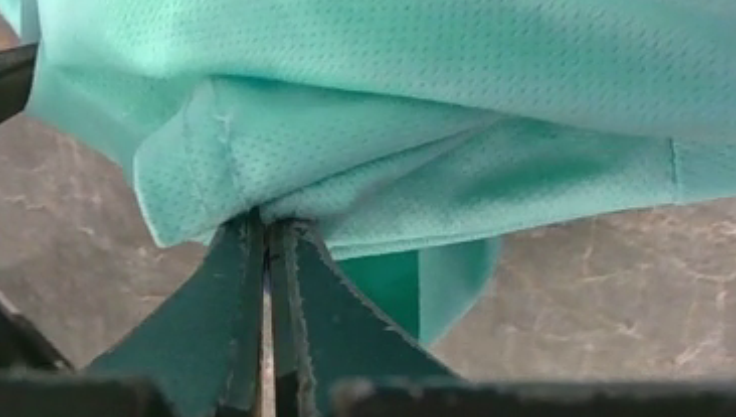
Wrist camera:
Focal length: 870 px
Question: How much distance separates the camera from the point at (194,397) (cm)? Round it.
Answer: 7 cm or so.

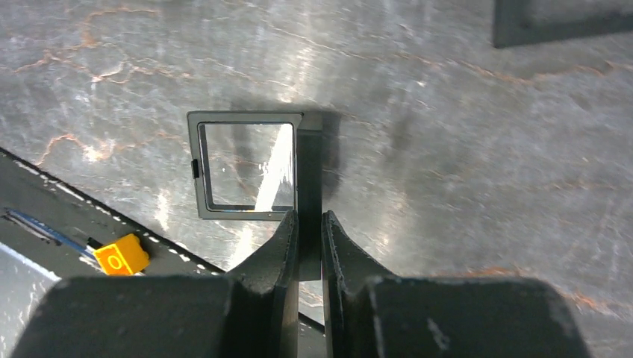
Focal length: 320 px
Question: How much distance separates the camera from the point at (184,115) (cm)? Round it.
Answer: 23 cm or so.

